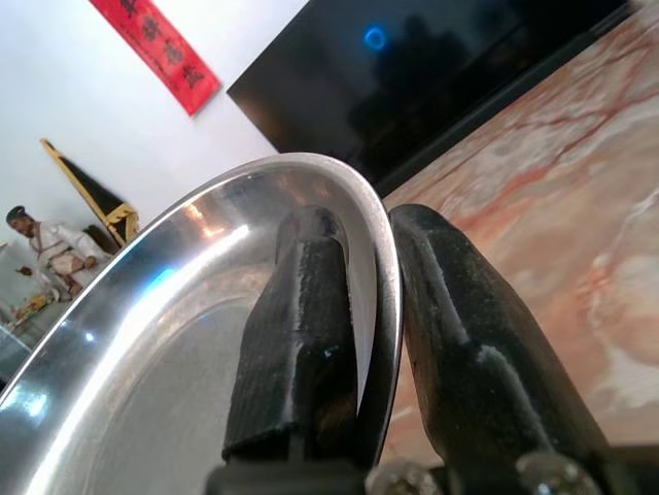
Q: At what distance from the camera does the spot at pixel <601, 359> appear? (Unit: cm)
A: Along the camera's viewing axis, the spot at pixel <601, 359> is 24.1 cm out.
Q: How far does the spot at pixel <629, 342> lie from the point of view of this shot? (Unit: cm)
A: The distance from the camera to the spot at pixel <629, 342> is 23.7 cm.
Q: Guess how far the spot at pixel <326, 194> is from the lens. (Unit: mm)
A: From the viewpoint of this photo, the spot at pixel <326, 194> is 142 mm away.
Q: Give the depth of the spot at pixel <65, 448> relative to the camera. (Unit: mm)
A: In this image, the depth of the spot at pixel <65, 448> is roughly 193 mm.
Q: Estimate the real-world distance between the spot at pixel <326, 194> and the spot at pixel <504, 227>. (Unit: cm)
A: In the real scene, the spot at pixel <326, 194> and the spot at pixel <504, 227> are separated by 36.8 cm, point to point.
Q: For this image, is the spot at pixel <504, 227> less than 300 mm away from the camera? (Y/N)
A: N.
